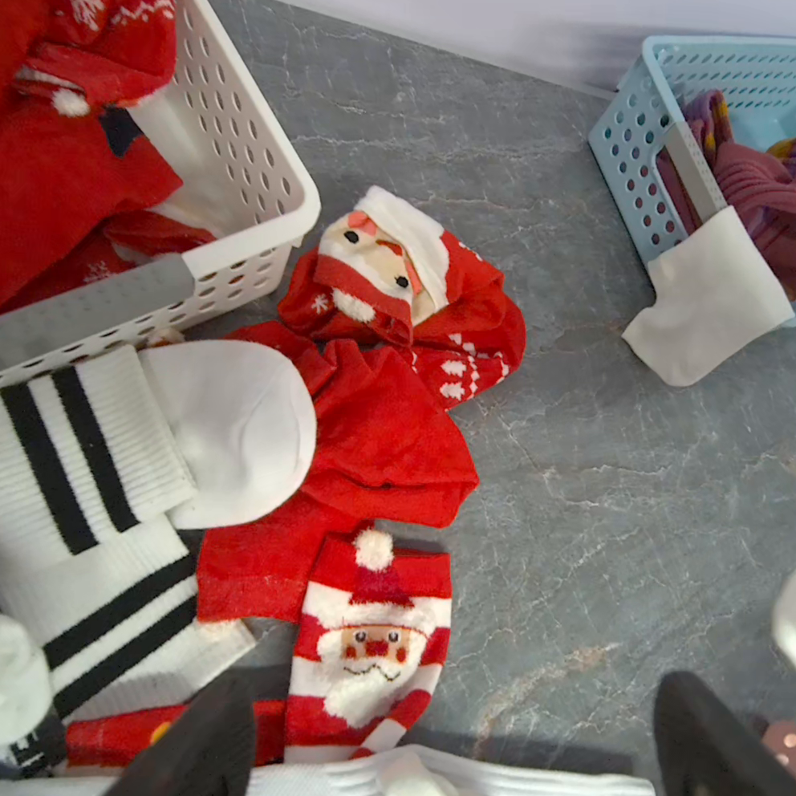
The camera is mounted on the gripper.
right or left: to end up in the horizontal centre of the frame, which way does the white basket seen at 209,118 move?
right

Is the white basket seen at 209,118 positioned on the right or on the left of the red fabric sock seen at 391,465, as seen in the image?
left

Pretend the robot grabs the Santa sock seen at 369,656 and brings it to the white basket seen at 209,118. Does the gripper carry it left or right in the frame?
left

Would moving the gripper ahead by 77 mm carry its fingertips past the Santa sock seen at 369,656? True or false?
false

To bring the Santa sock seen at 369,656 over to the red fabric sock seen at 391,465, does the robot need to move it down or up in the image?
up

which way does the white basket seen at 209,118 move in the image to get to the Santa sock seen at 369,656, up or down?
down

